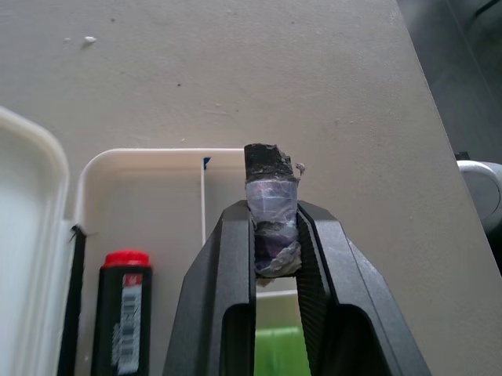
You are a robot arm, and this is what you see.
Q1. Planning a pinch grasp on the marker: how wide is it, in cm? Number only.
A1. 1.3

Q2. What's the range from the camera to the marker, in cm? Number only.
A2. 8.7

